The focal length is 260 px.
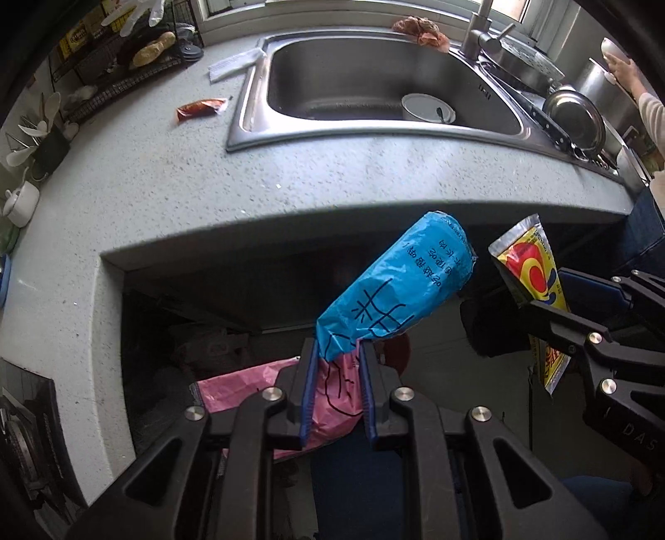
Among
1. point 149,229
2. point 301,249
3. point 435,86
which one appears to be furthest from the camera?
point 435,86

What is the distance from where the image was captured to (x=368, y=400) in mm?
77

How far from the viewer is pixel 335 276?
42.4 cm

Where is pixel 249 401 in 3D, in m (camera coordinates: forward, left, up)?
(0.072, 0.028, -0.040)

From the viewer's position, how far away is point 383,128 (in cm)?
22.3

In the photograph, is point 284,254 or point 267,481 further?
point 284,254

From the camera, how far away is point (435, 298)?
0.116m

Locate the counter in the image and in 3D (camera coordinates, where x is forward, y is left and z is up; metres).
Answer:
(166,183), at (0.207, 0.176, 0.099)

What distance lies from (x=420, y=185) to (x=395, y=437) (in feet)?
0.655

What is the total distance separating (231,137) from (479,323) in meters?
1.036

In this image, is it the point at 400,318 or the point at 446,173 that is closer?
the point at 400,318

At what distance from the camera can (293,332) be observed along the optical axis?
2.941 ft

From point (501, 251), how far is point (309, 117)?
0.558 metres

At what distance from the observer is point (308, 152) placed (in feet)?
0.706

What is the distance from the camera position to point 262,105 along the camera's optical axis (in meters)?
0.250

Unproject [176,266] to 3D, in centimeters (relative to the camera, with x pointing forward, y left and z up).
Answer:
(25.0, 18.3, 1.4)

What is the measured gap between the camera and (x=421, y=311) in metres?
0.114

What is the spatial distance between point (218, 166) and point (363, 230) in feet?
0.507
